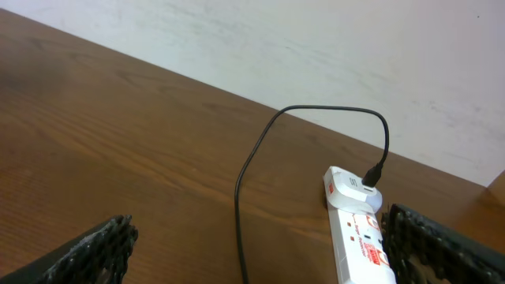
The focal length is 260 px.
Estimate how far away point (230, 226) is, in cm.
29.1
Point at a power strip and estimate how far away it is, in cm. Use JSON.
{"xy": [355, 199], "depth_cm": 33.0}
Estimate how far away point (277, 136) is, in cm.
49.8
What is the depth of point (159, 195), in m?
0.30
